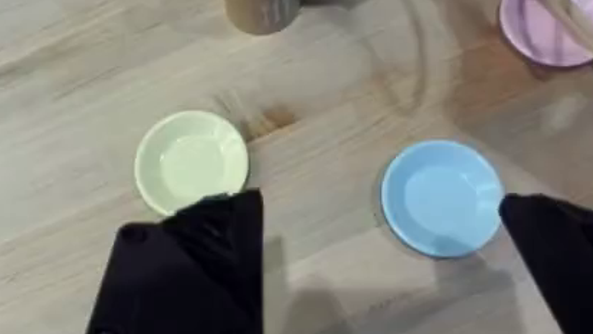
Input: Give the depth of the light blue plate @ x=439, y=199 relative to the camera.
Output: 0.358 m
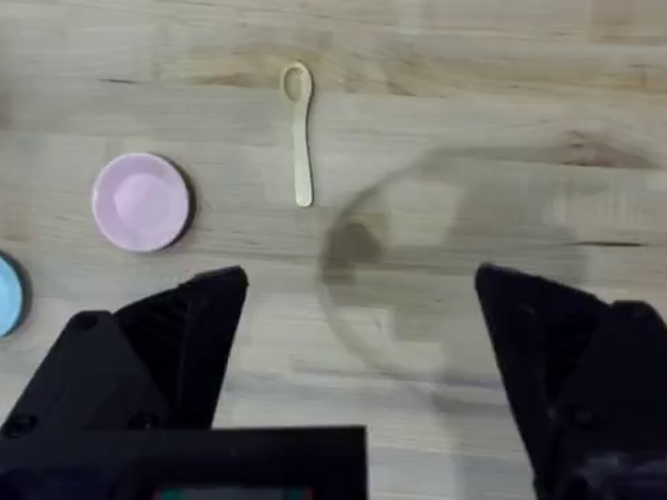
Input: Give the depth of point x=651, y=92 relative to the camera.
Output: 0.367 m
